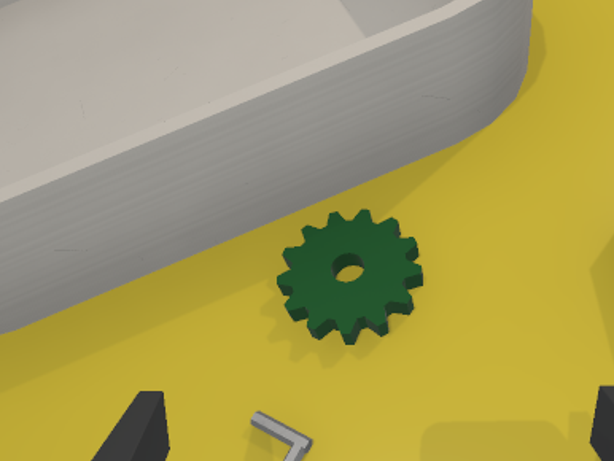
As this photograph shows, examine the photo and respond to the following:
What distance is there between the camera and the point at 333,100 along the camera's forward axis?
0.175 m

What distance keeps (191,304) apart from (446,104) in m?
0.106

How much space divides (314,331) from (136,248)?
0.067 meters

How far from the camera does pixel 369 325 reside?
6.64 inches

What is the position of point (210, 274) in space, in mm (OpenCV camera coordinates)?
(-32, 15, 198)

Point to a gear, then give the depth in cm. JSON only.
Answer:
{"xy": [360, 294], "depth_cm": 17.1}

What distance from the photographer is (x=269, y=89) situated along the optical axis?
166mm

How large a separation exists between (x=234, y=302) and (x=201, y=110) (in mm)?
61

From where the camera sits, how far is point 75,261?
0.189m

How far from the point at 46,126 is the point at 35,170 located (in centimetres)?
2.7

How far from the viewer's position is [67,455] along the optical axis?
0.172 meters

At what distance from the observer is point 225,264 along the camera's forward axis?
0.199 m

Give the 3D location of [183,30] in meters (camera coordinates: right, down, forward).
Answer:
(-0.058, -0.094, 0.283)

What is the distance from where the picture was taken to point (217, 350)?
0.180 m

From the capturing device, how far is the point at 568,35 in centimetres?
22.5

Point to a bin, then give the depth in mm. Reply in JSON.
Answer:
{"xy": [166, 51], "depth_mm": 277}
